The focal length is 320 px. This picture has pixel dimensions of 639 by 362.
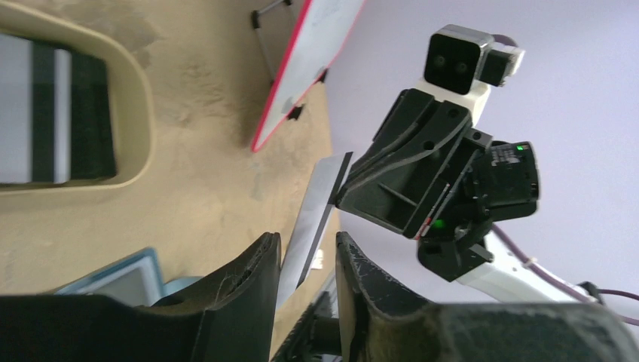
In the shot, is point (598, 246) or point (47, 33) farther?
point (598, 246)

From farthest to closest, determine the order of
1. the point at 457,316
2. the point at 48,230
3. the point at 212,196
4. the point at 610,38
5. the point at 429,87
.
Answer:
the point at 610,38 > the point at 212,196 > the point at 429,87 > the point at 48,230 > the point at 457,316

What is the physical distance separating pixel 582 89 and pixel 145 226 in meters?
0.758

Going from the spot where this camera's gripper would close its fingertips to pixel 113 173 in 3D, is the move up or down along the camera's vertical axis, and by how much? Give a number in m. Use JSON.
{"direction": "up", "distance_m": 0.033}

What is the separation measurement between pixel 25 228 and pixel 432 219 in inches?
10.75

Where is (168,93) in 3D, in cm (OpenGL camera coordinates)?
(-15.4, 8.9, -31.7)

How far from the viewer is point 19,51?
191 mm

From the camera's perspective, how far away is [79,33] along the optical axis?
0.200 meters

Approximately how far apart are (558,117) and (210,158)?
2.151 ft

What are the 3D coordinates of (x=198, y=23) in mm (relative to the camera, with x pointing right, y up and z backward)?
(-142, 182, -363)

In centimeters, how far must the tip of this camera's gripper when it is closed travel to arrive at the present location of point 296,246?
2.5

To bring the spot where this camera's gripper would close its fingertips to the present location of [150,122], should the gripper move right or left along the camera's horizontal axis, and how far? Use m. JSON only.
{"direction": "left", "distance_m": 0.124}

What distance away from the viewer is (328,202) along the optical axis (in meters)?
0.178

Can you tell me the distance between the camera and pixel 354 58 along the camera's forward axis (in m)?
0.745

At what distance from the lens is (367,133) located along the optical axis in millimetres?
770

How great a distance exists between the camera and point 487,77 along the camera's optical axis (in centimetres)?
24.6

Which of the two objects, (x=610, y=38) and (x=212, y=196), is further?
(x=610, y=38)

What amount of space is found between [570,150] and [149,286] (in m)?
0.749

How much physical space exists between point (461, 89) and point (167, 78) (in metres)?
0.271

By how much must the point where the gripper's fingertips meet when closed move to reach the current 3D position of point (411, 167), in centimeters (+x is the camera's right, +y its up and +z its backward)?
(6.9, 3.7, -8.1)

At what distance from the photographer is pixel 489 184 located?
0.288 meters

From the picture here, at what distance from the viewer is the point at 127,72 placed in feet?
0.768

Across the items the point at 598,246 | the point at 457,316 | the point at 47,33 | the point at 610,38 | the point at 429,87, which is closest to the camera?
the point at 457,316

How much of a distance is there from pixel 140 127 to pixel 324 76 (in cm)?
46.7

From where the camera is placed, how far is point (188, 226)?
0.334 meters

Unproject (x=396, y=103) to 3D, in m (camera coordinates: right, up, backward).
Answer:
(0.058, 0.064, -0.258)

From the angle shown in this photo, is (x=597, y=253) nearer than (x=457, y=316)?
No
